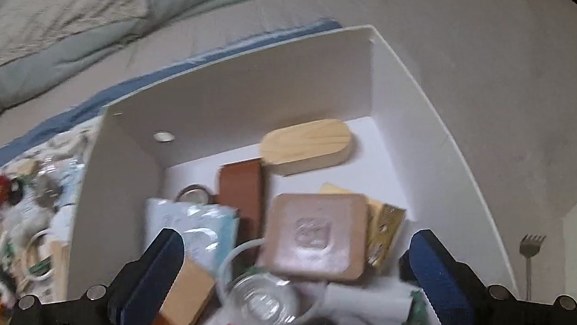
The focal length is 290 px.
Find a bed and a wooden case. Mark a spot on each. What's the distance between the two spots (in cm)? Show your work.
Bed: pixel (503, 75), depth: about 31.6 cm
Wooden case: pixel (307, 145), depth: about 26.1 cm
Difference across the image: about 30.1 cm
Depth difference = 31.6 - 26.1 = 5.5 cm
Total distance = sqrt(difference across the image^2 + depth difference^2) = sqrt(30.1^2 + 5.5^2) = 30.6 cm
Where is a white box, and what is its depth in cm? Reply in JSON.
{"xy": [249, 93], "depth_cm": 24.7}
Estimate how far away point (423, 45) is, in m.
0.369
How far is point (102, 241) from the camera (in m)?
0.174
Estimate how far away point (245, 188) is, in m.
0.250
